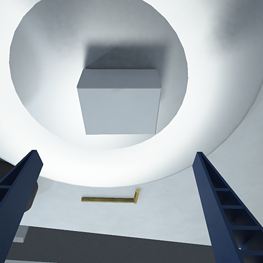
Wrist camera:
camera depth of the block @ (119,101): 14 cm
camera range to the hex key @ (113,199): 30 cm
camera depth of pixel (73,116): 18 cm
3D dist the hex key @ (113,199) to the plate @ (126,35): 24 cm
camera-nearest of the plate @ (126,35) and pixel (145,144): The plate @ (126,35)
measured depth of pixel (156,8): 13 cm
